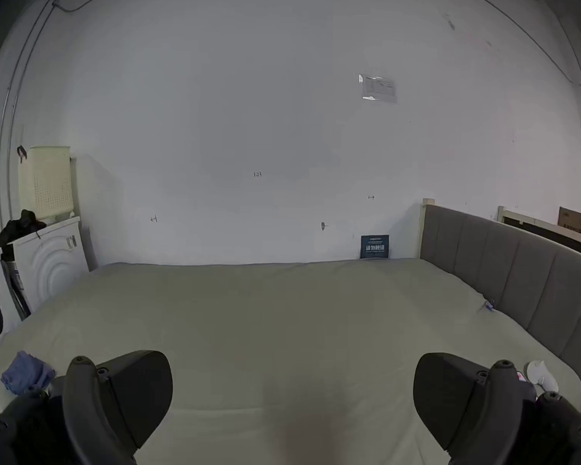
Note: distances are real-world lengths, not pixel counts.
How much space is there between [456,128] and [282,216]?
4.161 ft

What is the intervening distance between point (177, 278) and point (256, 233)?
0.470 metres

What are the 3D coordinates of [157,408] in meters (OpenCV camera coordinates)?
(-0.053, 0.067, 0.055)

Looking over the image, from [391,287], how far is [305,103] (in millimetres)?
978

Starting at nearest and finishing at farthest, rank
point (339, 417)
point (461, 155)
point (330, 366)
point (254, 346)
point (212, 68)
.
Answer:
1. point (339, 417)
2. point (330, 366)
3. point (254, 346)
4. point (212, 68)
5. point (461, 155)

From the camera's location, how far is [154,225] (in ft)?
3.701

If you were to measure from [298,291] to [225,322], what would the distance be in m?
0.314

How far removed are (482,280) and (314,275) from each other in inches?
28.42

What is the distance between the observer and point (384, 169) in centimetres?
110.2

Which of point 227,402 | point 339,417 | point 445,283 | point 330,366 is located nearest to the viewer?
point 339,417

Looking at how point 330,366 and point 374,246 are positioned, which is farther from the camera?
point 374,246

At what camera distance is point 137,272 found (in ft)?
3.299

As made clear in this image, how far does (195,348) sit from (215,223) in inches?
29.47

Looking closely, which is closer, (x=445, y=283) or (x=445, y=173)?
(x=445, y=283)

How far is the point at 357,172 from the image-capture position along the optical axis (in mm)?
1104

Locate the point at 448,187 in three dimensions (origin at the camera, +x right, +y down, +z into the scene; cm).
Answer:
(99.5, -30.5, 112.6)

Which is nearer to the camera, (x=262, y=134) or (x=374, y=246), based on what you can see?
(x=262, y=134)

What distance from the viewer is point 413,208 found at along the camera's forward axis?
3.782ft

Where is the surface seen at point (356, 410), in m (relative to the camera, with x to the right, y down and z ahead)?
(0.128, 0.347, 0.318)

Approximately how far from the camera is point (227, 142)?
1044 millimetres

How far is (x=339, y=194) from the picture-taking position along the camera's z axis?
44.43 inches

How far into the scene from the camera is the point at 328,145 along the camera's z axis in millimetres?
1068

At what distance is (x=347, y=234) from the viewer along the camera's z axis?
1179 mm
